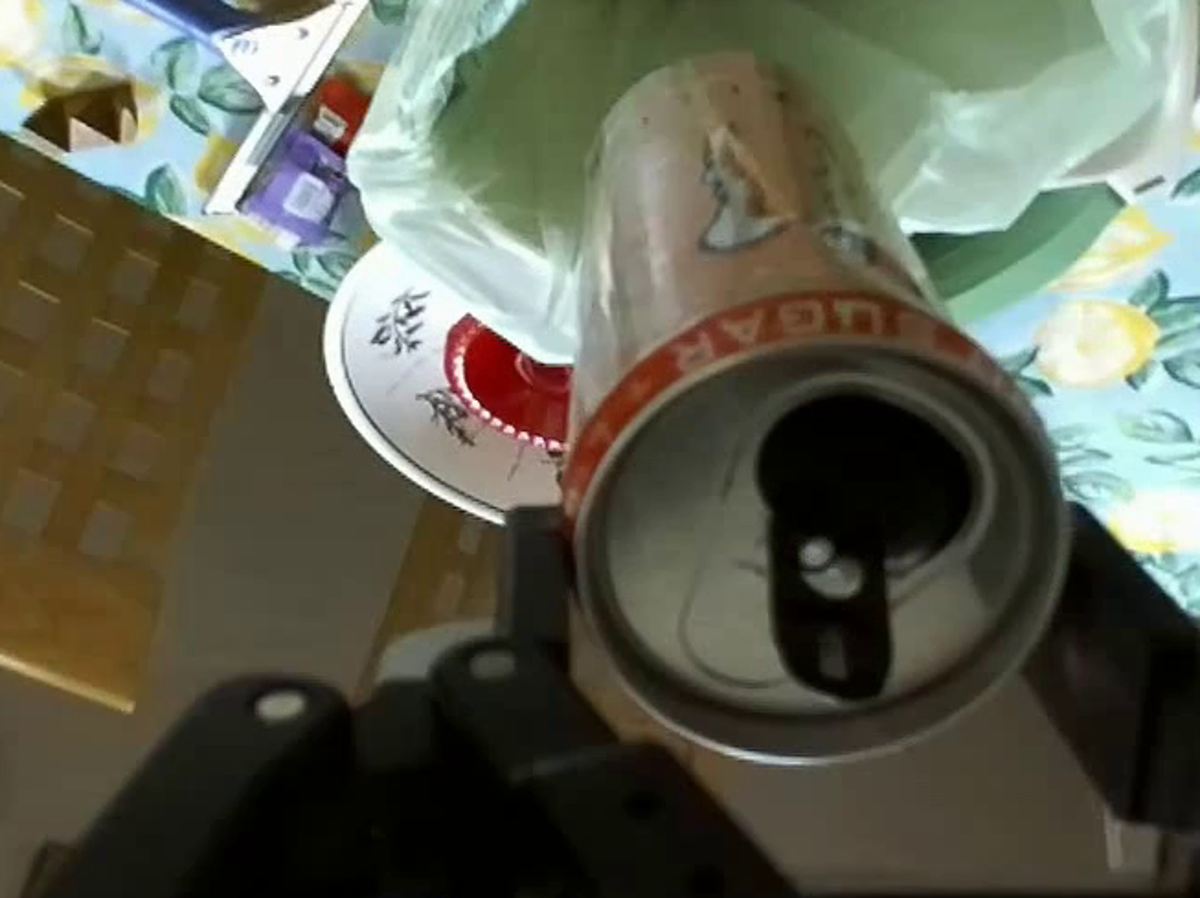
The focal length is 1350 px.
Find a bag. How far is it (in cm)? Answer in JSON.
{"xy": [976, 6], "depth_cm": 46.7}
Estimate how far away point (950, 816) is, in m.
2.179
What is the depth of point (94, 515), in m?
0.973
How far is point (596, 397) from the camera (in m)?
0.159
